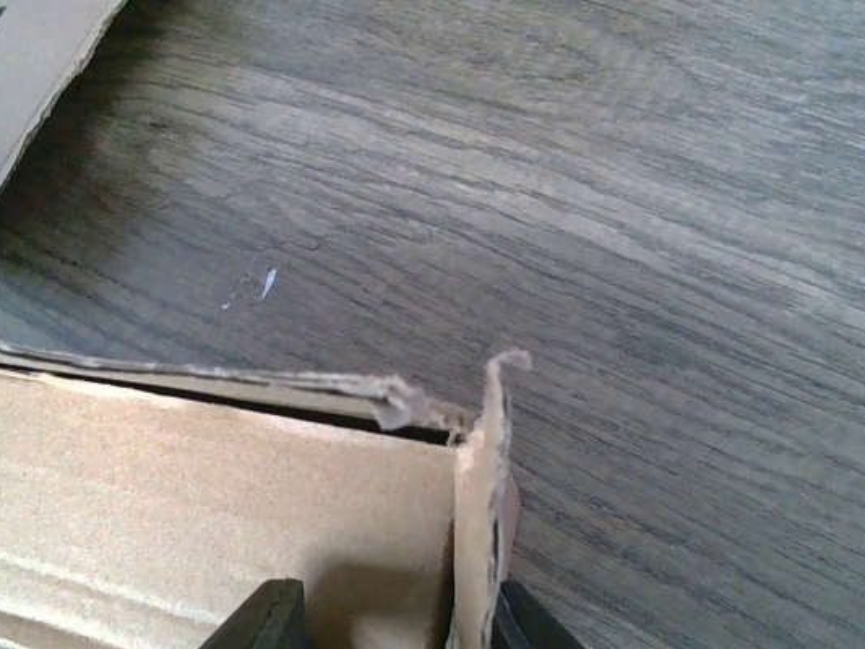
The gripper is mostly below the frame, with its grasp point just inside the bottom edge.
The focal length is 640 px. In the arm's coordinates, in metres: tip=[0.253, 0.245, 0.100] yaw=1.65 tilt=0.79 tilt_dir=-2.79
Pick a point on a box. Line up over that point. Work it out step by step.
Box: pixel (75, 510)
Spot straight below the gripper: (390, 617)
Error right in the image ~ -0.055 m
Error up in the image ~ 0.016 m
Image right, in the arm's axes = (cos(yaw), sin(yaw)) = (cos(1.65), sin(1.65)) = (-0.079, 0.997)
Image up, in the arm's axes = (-sin(yaw), cos(yaw)) = (-0.997, -0.079)
Move = error right * image right + error up * image up = -0.055 * (-0.079, 0.997) + 0.016 * (-0.997, -0.079) = (-0.012, -0.056) m
Goal = tip + move = (0.253, 0.245) + (-0.012, -0.056) = (0.241, 0.189) m
Length of the move = sqrt((-0.012)**2 + (-0.056)**2) = 0.057 m
Already lined up (within 0.02 m)? 0.057 >= 0.02, so no
